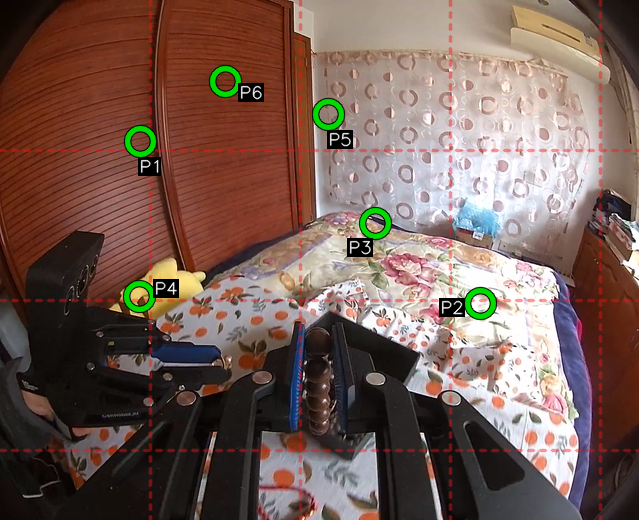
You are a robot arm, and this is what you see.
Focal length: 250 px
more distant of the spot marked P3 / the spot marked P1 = spot marked P3
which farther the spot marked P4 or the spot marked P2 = spot marked P2
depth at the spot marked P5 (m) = 1.91
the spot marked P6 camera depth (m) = 0.74
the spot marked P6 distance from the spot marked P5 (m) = 1.41
